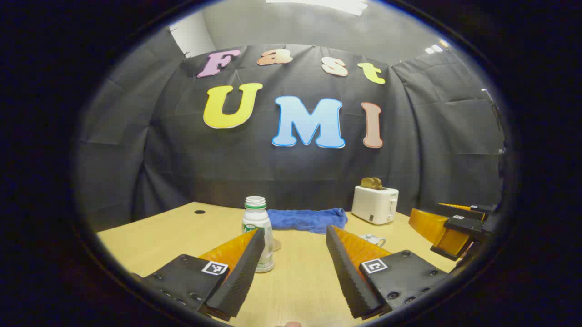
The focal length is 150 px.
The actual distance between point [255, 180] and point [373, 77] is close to 119 cm.
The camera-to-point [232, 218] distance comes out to 59 cm.
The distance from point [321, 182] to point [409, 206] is 75 cm.
